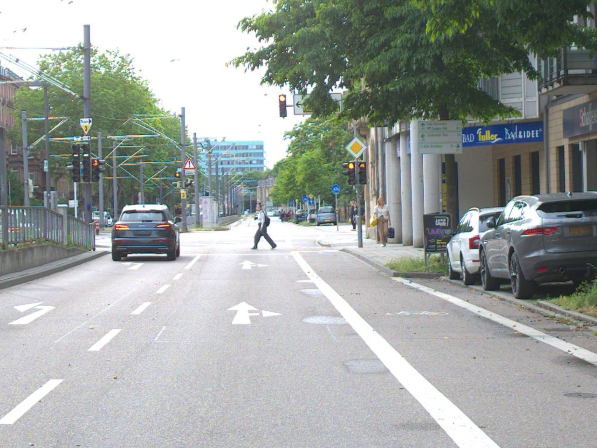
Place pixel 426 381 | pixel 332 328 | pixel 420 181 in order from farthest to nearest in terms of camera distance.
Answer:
pixel 420 181 → pixel 332 328 → pixel 426 381

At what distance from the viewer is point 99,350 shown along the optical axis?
16880mm

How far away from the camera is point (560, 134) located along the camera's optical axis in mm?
48160

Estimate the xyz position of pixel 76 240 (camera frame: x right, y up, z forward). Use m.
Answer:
(-6.22, -0.46, 44.66)

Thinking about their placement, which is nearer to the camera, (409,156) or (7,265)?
(7,265)

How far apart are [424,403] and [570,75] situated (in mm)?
28242

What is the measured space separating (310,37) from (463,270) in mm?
6164

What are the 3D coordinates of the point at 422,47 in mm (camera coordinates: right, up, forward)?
(2612, 3710, 33890)

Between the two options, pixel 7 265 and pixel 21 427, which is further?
pixel 7 265

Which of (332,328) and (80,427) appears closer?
(80,427)

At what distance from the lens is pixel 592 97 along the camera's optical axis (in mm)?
43845

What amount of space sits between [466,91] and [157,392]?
25.7 metres

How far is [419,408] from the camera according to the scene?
12.0 metres

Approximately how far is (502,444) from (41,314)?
13218 mm

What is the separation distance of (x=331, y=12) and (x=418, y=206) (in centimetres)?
2125

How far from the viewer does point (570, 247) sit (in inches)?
980

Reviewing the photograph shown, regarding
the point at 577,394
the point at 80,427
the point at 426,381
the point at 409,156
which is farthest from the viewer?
the point at 409,156

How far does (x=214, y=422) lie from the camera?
37.2 ft

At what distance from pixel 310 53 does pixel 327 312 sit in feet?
45.2

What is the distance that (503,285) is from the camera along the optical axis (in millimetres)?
28398

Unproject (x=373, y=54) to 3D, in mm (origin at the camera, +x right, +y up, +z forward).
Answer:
(1772, 4002, 37971)

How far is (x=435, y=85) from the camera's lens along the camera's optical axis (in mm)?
36893

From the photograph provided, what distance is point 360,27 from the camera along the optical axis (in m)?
35.5
